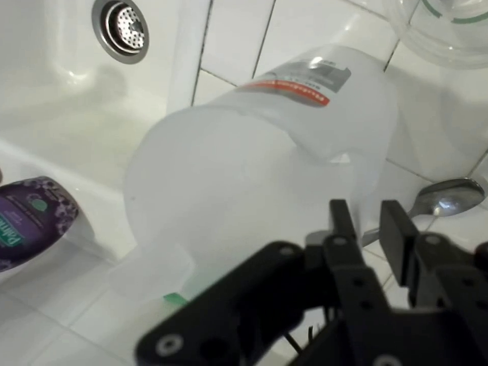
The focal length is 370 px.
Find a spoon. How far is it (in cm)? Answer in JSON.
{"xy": [450, 195], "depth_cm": 33.2}
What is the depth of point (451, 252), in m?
0.121
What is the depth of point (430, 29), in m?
0.294
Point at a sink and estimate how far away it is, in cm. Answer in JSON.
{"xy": [74, 112], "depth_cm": 65.3}
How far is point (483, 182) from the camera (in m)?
0.340
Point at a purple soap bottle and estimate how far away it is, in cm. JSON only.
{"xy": [18, 224], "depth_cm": 47.7}
